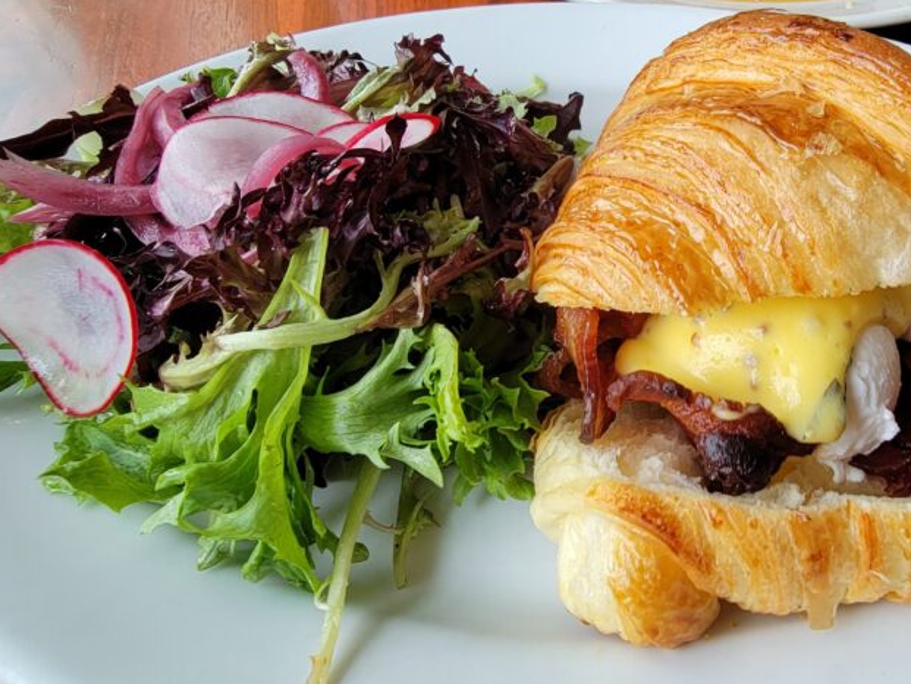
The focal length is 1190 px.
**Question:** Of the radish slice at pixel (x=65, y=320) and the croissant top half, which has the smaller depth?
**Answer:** croissant top half

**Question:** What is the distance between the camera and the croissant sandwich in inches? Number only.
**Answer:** 9.9

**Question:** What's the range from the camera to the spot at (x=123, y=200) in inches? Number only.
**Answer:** 12.4

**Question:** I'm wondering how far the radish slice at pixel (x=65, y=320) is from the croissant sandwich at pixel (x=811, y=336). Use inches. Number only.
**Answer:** 7.0

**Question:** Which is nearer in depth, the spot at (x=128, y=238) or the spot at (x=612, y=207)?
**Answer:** spot at (x=612, y=207)

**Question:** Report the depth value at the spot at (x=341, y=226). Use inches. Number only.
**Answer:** 11.8

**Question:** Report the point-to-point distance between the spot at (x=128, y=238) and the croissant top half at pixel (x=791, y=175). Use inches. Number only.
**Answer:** 7.2

